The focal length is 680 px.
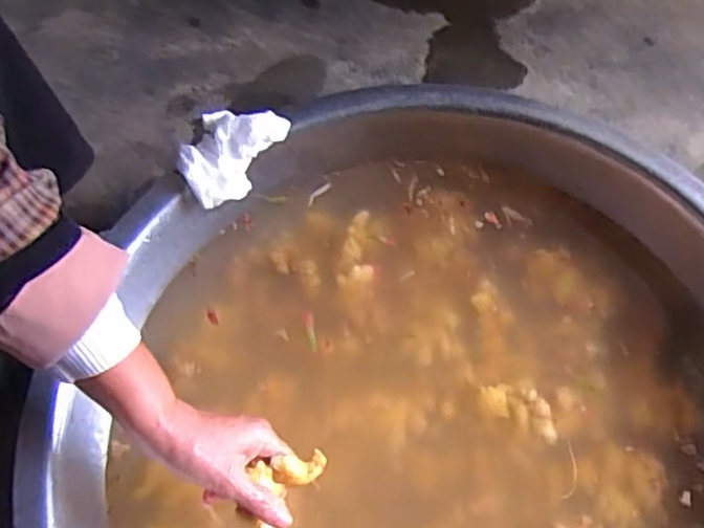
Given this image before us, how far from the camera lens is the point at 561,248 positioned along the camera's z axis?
689 mm

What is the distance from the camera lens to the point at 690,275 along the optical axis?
647 millimetres

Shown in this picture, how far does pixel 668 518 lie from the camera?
59.7 cm

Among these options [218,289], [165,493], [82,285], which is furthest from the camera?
[218,289]

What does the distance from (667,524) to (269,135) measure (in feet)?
1.64

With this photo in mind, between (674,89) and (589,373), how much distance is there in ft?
1.48

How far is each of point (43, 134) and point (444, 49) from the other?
542mm

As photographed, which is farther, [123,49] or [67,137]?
[123,49]

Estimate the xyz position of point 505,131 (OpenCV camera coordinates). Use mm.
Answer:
(153, -132, 679)

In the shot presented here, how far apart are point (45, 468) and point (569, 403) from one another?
45.5 cm

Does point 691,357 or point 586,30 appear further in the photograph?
point 586,30

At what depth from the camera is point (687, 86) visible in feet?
2.91

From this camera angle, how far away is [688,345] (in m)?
0.65

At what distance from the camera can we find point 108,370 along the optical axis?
0.46 m

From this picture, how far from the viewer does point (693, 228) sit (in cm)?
62.6

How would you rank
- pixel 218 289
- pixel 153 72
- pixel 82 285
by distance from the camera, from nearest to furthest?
pixel 82 285 → pixel 218 289 → pixel 153 72

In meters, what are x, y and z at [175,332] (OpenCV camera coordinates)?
(-0.176, 0.068, 0.680)

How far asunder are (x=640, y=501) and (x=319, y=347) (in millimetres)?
317

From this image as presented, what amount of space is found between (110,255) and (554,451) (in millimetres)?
415

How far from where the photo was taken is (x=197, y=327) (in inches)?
26.86

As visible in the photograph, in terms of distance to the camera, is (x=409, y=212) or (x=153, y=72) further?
(x=153, y=72)

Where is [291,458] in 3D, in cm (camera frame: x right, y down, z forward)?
(-4.6, 15.0, 52.7)

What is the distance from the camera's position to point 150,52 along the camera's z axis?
3.099ft
